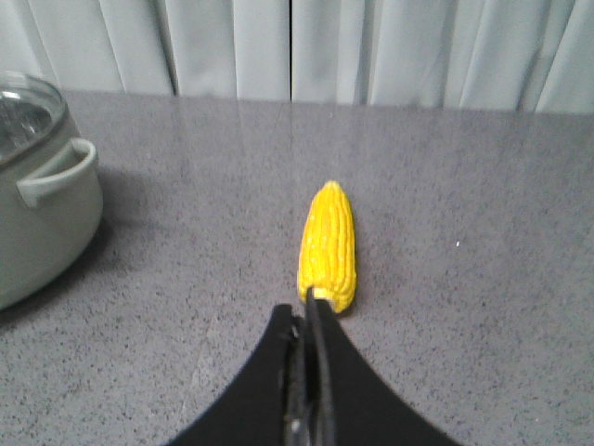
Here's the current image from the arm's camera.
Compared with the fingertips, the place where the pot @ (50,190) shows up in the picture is higher.
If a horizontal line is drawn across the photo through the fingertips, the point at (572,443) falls below it.
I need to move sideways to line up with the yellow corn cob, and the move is 2.4 centimetres to the right.
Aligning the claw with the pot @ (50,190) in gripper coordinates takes 19.2 centimetres to the left and 3.8 centimetres down.
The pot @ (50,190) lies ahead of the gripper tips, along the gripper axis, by 23.8 centimetres.
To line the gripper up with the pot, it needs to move 19.2 centimetres to the left.
